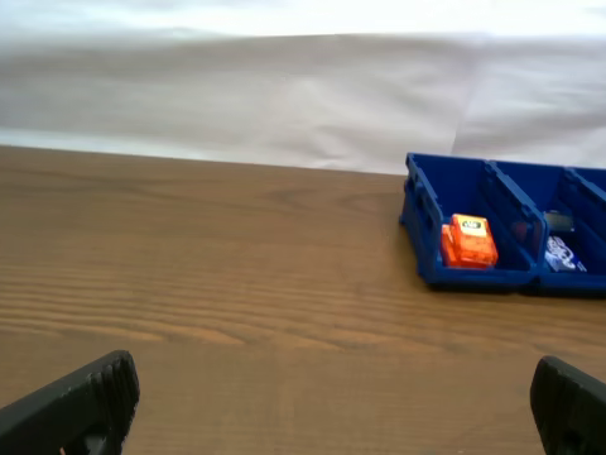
1. Determine whether the spot at <594, 158> is positioned farther from the camera than the spot at <359, 376>. (Y/N)
Y.
2. What distance is the spot at <511, 230> from the camera at in cm? Tell me briefly.
Close to 39.5 cm.
3. What's the depth of the spot at <518, 223> in this frame in cm? Tell me briefly.
I'd estimate 38.5 cm.
4. Which has the lower depth value, the spot at <107, 95> or the spot at <112, 212>? Tell me briefly.
That's the spot at <112, 212>.
